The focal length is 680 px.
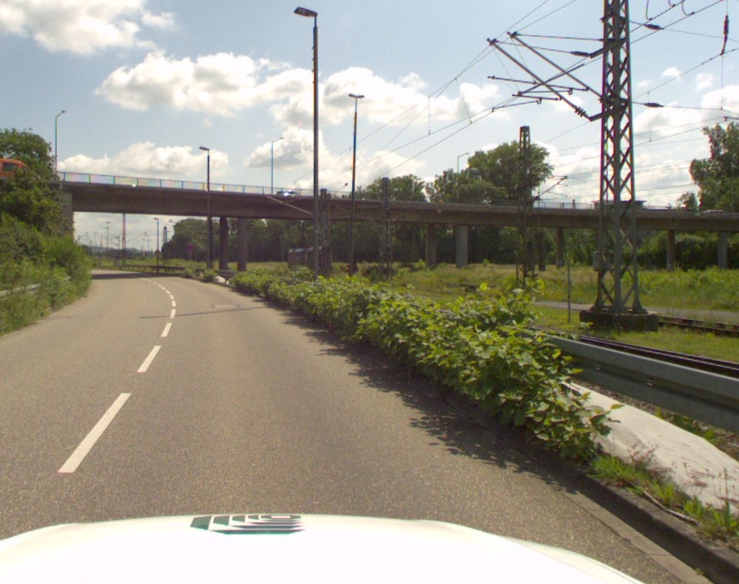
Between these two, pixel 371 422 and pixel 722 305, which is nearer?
pixel 371 422

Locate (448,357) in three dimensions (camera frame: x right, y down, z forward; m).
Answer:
(0.68, 0.61, 6.76)

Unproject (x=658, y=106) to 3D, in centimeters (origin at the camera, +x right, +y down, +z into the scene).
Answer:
(738, -491, 1956)

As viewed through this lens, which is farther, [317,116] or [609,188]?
[317,116]

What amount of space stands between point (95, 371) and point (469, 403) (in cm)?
516

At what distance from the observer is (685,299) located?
28.5m

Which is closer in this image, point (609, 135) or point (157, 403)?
point (157, 403)

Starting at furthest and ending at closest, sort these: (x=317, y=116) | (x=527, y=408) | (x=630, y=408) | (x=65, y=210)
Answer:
(x=65, y=210), (x=317, y=116), (x=630, y=408), (x=527, y=408)

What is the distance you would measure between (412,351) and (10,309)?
11.4m

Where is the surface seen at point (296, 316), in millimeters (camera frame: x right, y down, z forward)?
(-2023, 638, 17763)

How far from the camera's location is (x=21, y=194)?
43571 millimetres

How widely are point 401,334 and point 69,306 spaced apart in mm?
17565

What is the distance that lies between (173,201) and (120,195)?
674 cm

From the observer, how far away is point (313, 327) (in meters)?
14.9

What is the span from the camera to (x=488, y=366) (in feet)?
20.3

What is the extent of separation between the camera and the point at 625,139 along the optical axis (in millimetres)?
18804

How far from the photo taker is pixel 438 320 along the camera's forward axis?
317 inches

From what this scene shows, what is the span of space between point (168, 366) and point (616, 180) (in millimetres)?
13300

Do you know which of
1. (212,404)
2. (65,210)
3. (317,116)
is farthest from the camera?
(65,210)

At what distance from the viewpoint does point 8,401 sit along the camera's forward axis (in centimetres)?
689

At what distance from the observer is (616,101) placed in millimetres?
17931

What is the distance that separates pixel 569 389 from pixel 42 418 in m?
4.77

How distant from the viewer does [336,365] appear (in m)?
9.70
